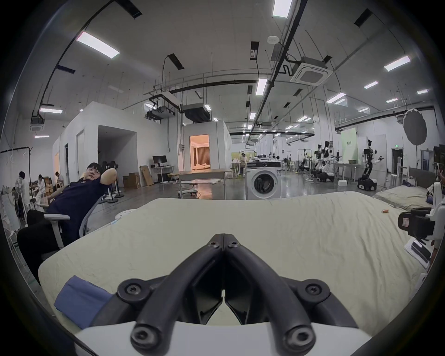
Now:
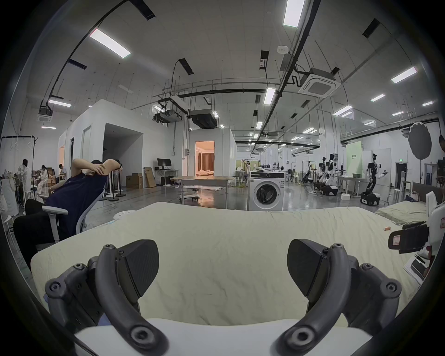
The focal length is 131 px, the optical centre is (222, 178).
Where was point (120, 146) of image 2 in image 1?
[114, 147]
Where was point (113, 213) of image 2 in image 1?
[114, 214]
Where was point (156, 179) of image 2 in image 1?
[153, 177]
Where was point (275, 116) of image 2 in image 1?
[268, 106]
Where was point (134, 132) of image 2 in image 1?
[127, 132]
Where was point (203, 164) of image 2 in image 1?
[199, 158]
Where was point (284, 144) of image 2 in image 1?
[279, 134]
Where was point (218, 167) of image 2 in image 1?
[214, 160]
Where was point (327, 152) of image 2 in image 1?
[322, 140]
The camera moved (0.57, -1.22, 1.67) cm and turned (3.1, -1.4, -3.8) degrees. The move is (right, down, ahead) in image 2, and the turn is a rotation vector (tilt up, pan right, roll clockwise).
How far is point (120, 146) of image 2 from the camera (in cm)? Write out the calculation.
Same point in image 1: (114, 147)
Lens distortion: too large to triangulate
Depth by eye ≈ 477.6 cm
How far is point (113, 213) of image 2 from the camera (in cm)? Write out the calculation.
Same point in image 1: (114, 214)
Lens distortion: too large to triangulate
Depth by eye ≈ 196.0 cm
